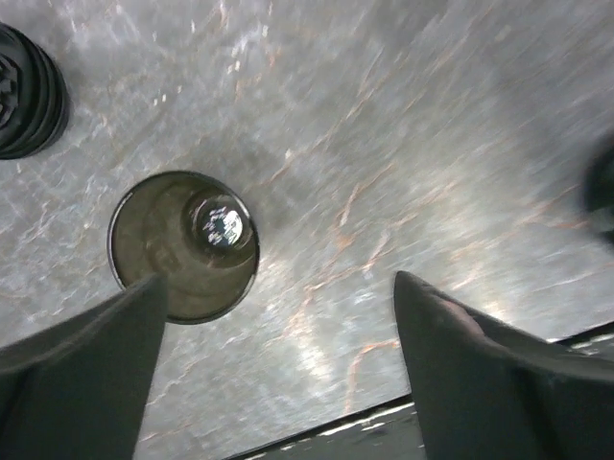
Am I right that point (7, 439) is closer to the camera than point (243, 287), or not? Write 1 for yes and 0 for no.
1
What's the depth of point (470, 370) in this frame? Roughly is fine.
about 9 cm
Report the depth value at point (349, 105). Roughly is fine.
about 30 cm
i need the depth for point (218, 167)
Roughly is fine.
about 32 cm
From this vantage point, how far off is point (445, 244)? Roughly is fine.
about 32 cm
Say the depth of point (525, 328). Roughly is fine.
about 32 cm
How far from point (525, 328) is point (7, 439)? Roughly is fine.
about 34 cm
